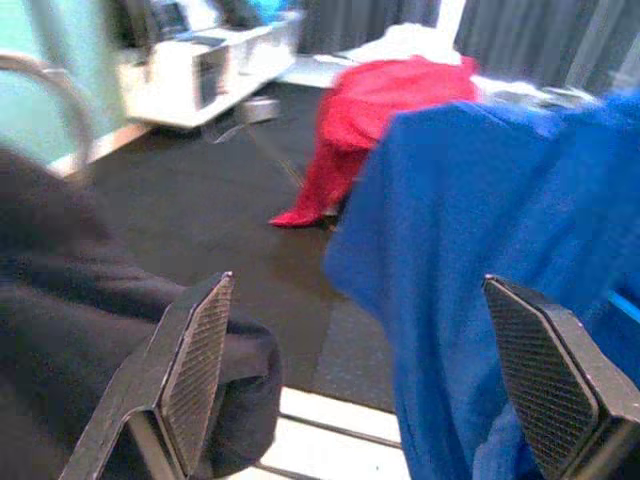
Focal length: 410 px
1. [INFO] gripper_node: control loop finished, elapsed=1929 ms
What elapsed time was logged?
1929 ms
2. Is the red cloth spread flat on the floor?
No, the red cloth is draped over something.
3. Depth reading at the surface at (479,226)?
It's about 10.4 inches away.
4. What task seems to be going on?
The gripper seems to be handling hanging cloth or clothes.
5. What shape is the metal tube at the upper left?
It is curved, bending over and downward.
